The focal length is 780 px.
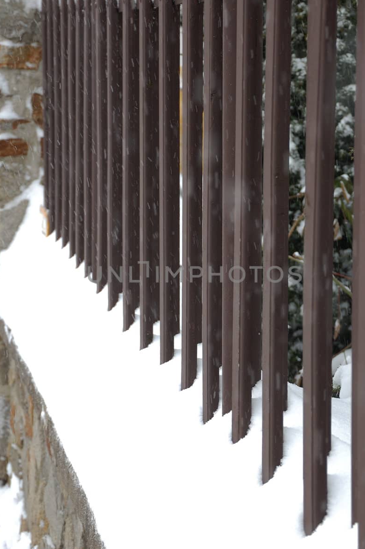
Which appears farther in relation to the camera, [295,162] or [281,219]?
[295,162]

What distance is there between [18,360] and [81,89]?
3.95 ft

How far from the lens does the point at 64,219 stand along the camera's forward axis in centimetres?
367

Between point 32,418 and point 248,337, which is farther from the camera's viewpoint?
point 32,418

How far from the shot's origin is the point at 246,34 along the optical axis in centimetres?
170

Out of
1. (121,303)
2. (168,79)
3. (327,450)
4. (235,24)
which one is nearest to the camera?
(327,450)

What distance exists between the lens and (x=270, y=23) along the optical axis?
1586mm

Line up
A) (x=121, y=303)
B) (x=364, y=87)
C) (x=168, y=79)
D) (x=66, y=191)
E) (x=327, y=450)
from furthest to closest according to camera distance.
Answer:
(x=66, y=191), (x=121, y=303), (x=168, y=79), (x=327, y=450), (x=364, y=87)

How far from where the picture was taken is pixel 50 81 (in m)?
3.85

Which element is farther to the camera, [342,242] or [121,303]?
[342,242]

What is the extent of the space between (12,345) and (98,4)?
1.57 metres

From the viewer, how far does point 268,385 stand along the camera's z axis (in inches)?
64.7

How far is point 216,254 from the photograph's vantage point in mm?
1995

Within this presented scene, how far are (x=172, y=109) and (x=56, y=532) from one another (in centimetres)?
149

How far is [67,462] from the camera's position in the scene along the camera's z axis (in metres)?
2.30

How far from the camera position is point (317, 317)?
1.46 m

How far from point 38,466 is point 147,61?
1662 millimetres

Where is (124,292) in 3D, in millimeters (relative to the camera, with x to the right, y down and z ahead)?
(-198, 61, 2679)

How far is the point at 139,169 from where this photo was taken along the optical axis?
2626mm

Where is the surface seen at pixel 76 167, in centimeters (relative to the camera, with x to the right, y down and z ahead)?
(-45, -46, 334)

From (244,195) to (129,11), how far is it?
1051 mm

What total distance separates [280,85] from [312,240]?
0.35 m

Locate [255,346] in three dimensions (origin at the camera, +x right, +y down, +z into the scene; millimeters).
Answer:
(177, 174, 1889)
